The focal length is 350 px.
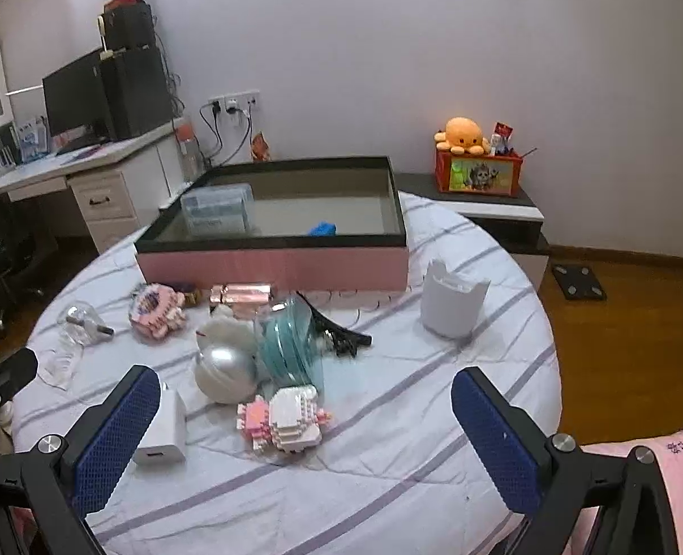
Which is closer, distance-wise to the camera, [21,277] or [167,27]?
[167,27]

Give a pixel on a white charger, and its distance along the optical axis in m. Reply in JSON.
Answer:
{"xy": [163, 429], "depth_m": 0.192}

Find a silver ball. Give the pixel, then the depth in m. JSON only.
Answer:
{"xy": [226, 373], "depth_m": 0.216}

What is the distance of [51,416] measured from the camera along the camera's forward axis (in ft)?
0.67

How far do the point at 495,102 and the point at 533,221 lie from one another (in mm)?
529

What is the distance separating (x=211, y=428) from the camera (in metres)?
0.21

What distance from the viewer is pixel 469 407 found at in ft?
0.32

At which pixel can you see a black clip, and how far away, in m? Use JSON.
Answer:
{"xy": [339, 336], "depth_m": 0.275}

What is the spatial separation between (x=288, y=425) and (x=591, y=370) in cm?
128.8

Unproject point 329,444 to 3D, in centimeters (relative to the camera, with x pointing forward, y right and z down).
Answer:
(20.6, -0.6, 10.7)

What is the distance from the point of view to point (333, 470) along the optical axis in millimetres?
191

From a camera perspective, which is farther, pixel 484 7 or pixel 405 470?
pixel 484 7

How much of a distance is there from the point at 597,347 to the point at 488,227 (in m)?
0.68

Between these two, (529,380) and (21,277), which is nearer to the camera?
(529,380)

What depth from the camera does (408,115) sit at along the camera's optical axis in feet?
4.29

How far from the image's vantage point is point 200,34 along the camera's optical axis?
45.22 inches

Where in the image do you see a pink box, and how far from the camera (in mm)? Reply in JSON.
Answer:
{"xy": [270, 265], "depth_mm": 324}

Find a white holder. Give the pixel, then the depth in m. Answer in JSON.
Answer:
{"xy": [452, 305], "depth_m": 0.263}

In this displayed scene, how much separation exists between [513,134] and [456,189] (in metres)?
0.41

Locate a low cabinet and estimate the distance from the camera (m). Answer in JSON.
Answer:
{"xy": [480, 211], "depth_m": 1.132}

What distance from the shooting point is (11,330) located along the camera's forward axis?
125.3 cm

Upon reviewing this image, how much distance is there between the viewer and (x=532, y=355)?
25.1cm

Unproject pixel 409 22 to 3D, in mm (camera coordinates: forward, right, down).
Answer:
(1080, 297, -983)
